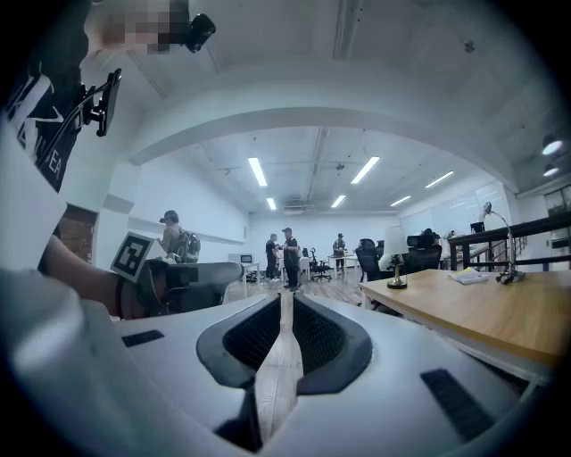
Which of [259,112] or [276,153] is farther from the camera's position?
[276,153]

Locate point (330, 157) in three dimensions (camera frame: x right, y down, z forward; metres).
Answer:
(1.317, -2.095, 3.608)

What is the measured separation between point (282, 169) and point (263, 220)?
9.361ft

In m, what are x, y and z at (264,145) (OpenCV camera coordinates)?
(-0.508, -1.970, 2.906)

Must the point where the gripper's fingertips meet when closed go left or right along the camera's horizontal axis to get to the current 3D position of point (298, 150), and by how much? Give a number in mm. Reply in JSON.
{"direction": "right", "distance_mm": 323}

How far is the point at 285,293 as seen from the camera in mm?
3257

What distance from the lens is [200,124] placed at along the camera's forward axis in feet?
3.17

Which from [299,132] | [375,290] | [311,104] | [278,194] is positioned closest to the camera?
[375,290]

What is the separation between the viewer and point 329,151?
334.6 cm

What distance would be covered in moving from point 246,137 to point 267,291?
3805mm

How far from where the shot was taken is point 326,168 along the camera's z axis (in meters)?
4.10

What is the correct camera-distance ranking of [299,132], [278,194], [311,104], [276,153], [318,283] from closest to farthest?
[311,104]
[299,132]
[276,153]
[318,283]
[278,194]

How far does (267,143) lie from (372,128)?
242.5 centimetres

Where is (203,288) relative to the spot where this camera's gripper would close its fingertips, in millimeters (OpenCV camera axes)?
(-101, 27, 48)

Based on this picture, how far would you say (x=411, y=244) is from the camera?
1279mm

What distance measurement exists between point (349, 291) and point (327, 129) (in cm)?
363.5

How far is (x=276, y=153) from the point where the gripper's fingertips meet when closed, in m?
3.67

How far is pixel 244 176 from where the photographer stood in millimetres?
4137

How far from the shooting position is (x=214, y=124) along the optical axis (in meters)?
0.99

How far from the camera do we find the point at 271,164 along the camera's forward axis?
3.56m

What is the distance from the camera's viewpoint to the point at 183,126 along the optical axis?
3.249 ft

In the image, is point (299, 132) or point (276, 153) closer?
point (299, 132)

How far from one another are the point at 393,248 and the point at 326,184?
499.6 centimetres

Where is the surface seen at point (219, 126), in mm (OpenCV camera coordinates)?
(-630, -966, 1018)

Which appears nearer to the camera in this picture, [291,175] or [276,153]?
[276,153]

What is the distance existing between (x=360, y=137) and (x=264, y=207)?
478.2 cm

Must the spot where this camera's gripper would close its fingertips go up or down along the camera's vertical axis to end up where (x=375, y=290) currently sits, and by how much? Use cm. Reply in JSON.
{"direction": "down", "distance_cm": 32.9}
